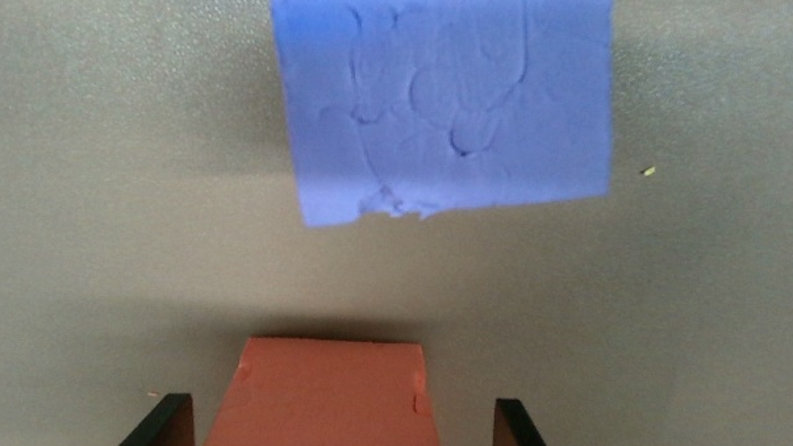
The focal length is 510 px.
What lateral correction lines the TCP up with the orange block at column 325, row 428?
3mm left

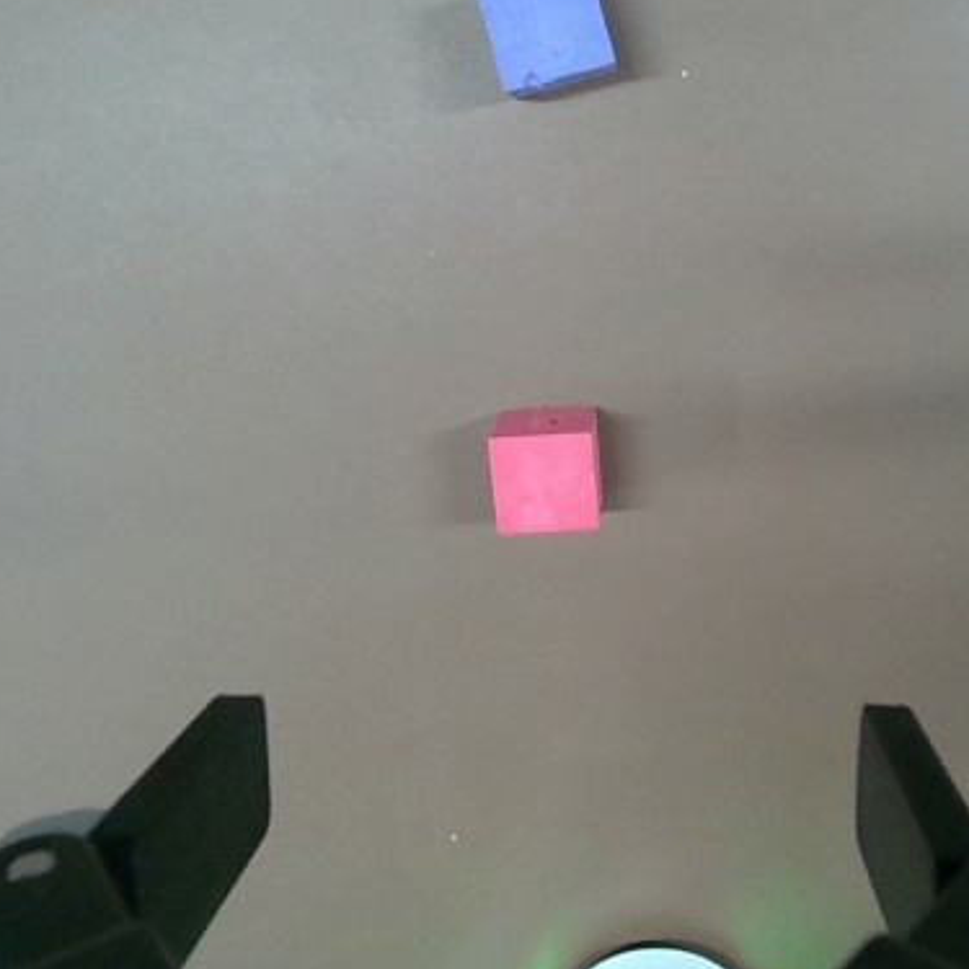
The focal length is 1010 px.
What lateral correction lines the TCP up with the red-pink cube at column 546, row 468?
37mm left

